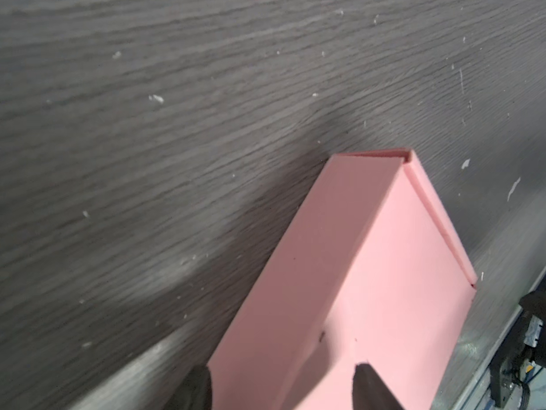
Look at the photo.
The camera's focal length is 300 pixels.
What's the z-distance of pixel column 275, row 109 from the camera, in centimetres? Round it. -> 12
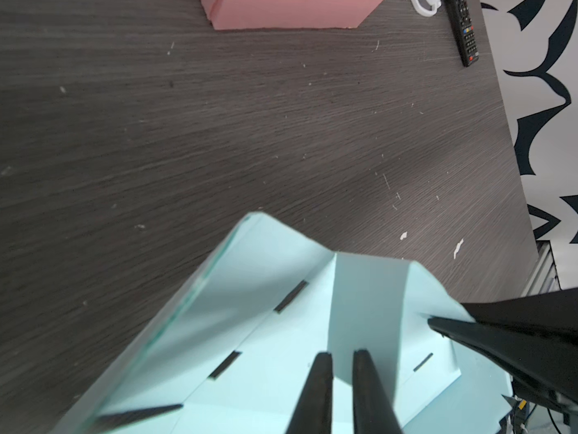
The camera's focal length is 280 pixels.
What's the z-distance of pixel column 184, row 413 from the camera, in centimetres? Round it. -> 14
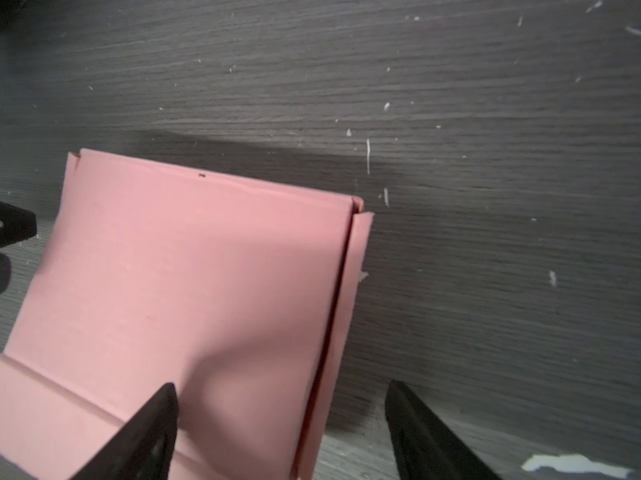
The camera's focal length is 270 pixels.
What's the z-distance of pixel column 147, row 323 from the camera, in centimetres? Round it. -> 10
